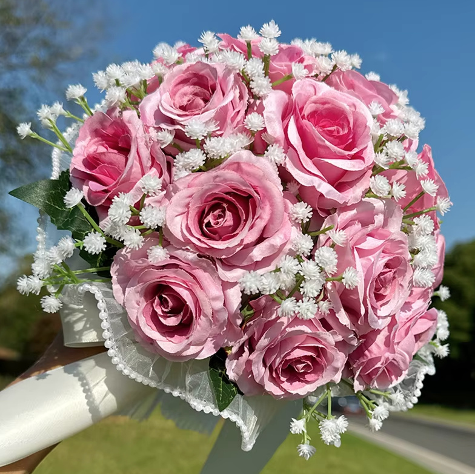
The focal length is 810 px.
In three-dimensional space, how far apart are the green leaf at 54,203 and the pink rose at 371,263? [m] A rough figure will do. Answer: 0.18 m
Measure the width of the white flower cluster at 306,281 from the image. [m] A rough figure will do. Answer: 0.06 m
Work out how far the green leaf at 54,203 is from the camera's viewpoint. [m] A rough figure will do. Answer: 0.46 m
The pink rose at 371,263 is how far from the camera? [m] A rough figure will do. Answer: 0.43 m
